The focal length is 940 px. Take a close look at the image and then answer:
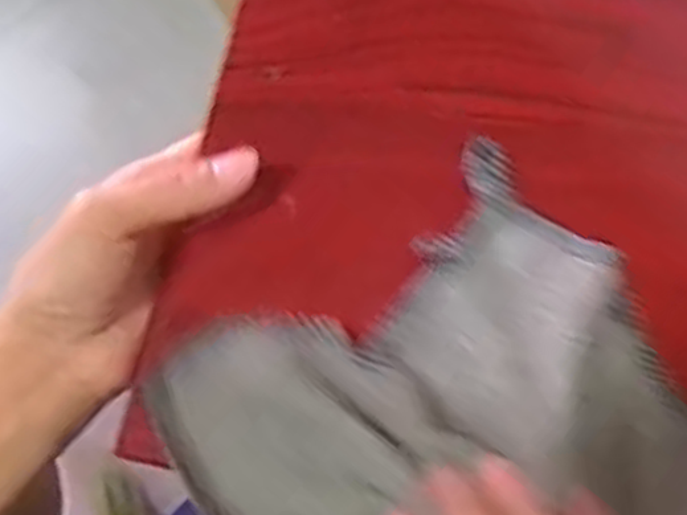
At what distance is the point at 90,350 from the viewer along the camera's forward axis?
345 mm

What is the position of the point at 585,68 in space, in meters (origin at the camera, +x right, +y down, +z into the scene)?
(0.096, -0.075, 0.365)

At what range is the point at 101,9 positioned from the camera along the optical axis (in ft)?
4.241

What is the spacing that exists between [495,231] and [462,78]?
0.220 feet

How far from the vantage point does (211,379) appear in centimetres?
33.4

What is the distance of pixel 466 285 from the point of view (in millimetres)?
331

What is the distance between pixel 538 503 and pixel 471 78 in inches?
6.45

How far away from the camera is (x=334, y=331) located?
335 mm

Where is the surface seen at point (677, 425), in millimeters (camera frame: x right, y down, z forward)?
(117, 59, 316)

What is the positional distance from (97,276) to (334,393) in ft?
0.297

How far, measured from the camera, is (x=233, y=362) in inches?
13.12

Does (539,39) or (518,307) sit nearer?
(518,307)

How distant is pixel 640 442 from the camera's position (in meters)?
0.313

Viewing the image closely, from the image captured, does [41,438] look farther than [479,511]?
Yes

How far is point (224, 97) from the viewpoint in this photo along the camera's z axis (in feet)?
1.232

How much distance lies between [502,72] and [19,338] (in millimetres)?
202

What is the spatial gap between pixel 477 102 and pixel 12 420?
20.6cm

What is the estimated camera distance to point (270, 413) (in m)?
0.332

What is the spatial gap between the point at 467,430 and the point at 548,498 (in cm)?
3.5

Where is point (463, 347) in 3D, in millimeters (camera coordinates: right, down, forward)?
(42, 31, 323)
